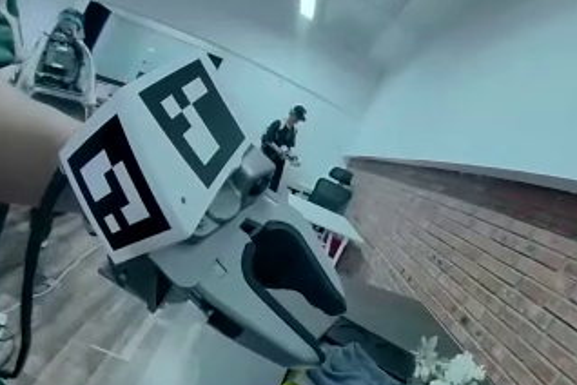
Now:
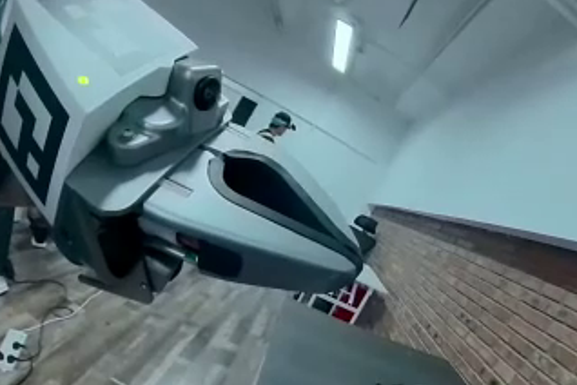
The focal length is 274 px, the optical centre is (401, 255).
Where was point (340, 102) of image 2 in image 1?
[310, 52]
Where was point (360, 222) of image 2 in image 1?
[335, 174]
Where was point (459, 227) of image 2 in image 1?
[432, 172]
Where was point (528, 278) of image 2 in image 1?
[497, 216]
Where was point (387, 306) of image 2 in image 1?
[363, 254]
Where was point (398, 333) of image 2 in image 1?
[374, 279]
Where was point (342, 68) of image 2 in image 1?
[310, 15]
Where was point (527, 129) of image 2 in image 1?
[498, 69]
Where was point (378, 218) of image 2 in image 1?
[353, 170]
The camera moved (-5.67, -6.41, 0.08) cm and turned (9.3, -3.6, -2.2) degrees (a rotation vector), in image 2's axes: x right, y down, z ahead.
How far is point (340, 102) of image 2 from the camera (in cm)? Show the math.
In image 1: (310, 52)
Lens distortion: too large to triangulate
Estimated depth ≈ 408.1 cm
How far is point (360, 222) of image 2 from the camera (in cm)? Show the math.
In image 1: (335, 174)
Lens distortion: small
With the camera's turn undone = (335, 174) rotated by (-9.3, 3.6, 2.2) degrees = (357, 219)
Shift in x = 357 − 360 = -3 px, too small to triangulate
Estimated depth ≈ 350.1 cm
